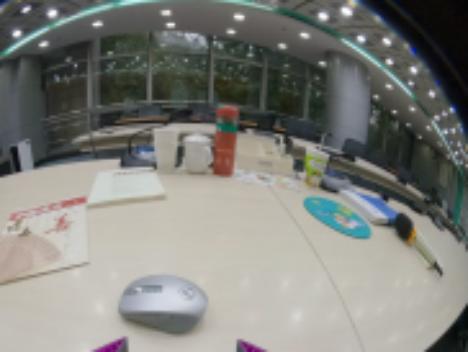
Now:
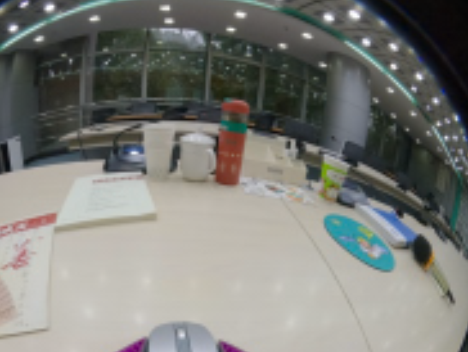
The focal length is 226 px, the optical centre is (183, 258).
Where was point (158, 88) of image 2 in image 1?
[163, 91]
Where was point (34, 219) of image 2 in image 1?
[67, 201]
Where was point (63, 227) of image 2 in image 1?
[93, 205]
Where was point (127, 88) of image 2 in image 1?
[132, 91]
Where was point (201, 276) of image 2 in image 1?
[198, 231]
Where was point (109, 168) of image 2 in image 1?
[125, 164]
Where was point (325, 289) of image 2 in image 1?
[294, 243]
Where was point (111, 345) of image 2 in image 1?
[135, 268]
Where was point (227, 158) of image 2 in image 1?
[222, 153]
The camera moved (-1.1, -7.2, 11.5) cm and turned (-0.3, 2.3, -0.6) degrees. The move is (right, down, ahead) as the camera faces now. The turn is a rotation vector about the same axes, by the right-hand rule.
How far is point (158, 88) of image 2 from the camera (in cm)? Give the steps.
In image 1: (163, 91)
Lens distortion: too large to triangulate
Depth by eye ≈ 382.1 cm
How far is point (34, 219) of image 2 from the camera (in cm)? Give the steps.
In image 1: (67, 201)
Lens distortion: too large to triangulate
Depth by eye ≈ 37.2 cm
